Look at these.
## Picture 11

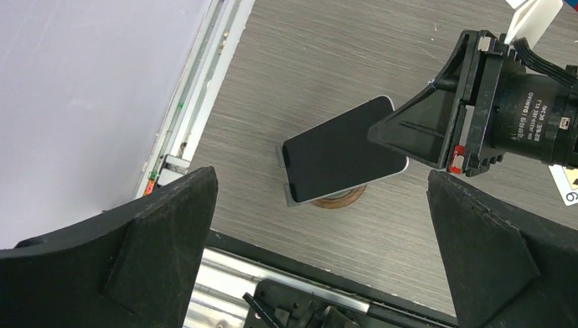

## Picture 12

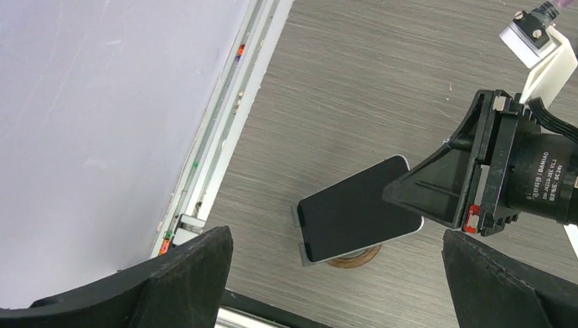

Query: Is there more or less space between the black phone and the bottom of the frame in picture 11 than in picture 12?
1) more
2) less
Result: 1) more
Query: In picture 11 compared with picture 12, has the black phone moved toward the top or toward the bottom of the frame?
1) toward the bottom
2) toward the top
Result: 2) toward the top
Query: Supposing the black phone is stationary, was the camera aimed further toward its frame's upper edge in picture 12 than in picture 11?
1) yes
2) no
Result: 1) yes
